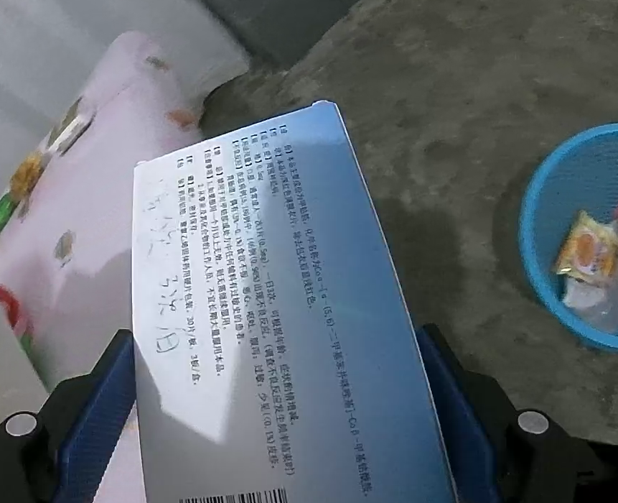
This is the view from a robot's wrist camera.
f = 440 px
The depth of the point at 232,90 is 126.0 cm.
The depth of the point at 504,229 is 65.4 cm.
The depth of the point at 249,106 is 117.4 cm.
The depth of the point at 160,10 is 101.3 cm.
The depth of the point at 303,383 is 9.4 cm.
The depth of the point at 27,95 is 99.1 cm.
